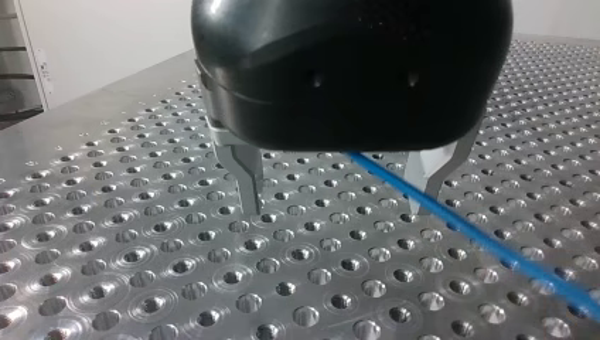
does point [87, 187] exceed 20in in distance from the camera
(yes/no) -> no
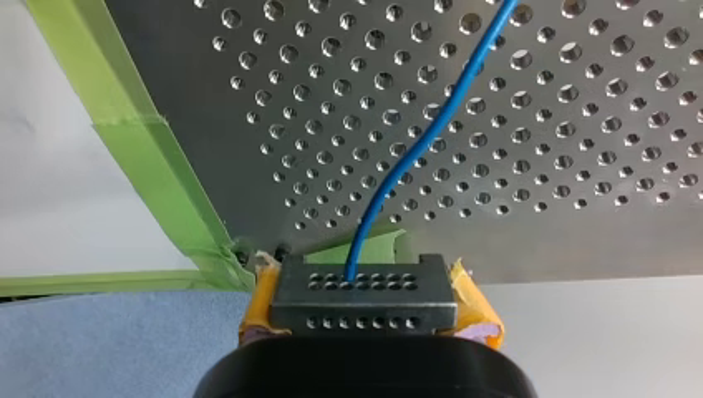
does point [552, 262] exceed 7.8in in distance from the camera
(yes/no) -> yes
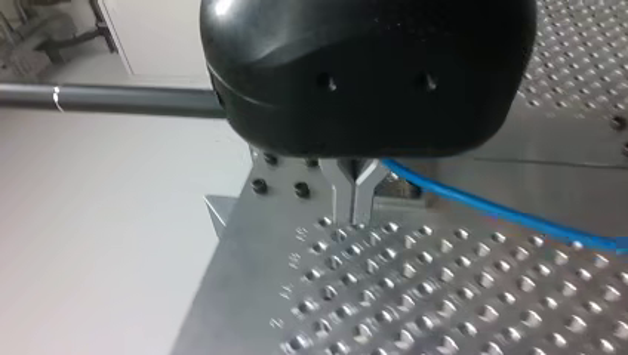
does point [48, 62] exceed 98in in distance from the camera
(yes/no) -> no
